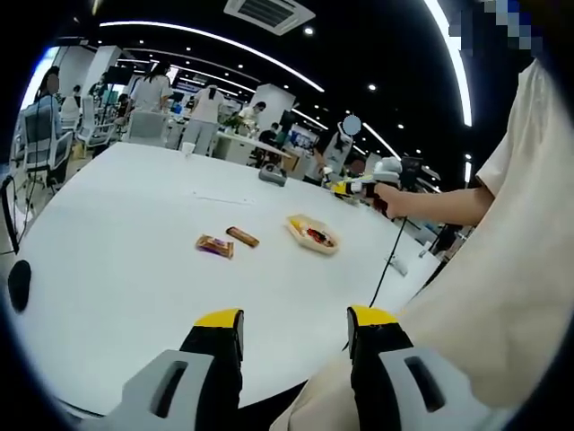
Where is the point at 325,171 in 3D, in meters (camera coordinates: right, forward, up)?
(0.306, 1.758, 0.473)

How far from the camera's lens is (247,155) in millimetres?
2905

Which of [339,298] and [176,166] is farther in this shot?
[176,166]

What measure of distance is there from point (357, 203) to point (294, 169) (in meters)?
3.238

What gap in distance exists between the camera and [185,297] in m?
0.257

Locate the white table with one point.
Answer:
(117, 269)

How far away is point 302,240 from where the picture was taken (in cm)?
56.8

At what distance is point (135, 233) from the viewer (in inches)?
11.93

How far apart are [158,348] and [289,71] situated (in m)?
4.681

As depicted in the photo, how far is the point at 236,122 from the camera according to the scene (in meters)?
2.896

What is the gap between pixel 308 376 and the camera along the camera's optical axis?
0.725ft

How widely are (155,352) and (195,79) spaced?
675.6 centimetres

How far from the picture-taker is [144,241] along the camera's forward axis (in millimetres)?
304

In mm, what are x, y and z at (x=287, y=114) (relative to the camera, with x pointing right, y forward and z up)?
(-116, 3605, 2274)

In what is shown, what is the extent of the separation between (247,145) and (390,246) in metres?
2.595

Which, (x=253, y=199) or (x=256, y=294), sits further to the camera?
(x=253, y=199)

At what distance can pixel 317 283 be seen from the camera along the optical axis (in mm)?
451

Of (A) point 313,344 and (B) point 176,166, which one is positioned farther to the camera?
(B) point 176,166
